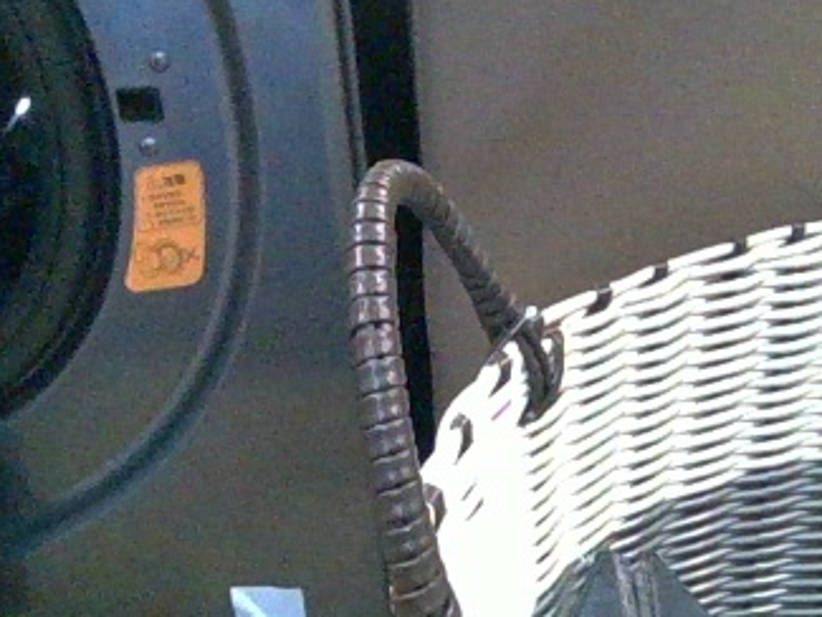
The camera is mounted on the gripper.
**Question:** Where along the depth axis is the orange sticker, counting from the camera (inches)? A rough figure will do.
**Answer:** 18

